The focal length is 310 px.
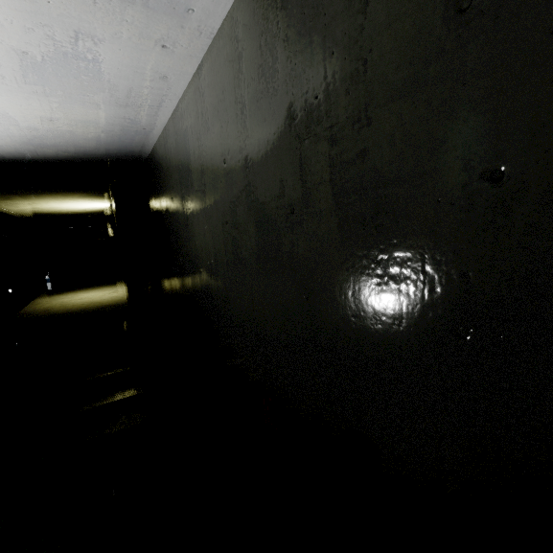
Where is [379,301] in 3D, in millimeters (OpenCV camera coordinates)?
(429, 103, 1279)

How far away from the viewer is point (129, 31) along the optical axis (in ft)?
7.37

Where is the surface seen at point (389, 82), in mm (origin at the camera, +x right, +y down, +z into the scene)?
(406, -694, 1092)

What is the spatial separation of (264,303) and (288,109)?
124 centimetres

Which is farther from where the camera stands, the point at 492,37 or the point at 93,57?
the point at 93,57

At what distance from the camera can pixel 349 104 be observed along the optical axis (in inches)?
50.0

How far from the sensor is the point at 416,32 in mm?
982

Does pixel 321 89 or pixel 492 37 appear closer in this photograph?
pixel 492 37

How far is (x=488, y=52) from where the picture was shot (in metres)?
0.82

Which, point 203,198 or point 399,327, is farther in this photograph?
point 203,198

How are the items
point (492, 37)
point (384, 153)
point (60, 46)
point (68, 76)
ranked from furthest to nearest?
1. point (68, 76)
2. point (60, 46)
3. point (384, 153)
4. point (492, 37)

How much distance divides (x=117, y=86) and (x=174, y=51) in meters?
0.89

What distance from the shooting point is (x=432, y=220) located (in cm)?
102

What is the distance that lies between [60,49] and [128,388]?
480 centimetres

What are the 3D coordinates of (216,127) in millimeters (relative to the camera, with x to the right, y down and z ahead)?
(-504, -1243, 2560)

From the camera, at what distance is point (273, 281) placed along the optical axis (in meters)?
2.06

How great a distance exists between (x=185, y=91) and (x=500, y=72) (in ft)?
10.2

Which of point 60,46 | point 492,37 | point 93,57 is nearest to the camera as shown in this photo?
point 492,37

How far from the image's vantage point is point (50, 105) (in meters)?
3.34

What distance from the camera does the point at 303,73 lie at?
1495 mm

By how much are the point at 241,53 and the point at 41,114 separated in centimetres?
294

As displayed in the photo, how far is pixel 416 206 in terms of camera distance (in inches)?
42.1

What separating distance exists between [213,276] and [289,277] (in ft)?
4.96
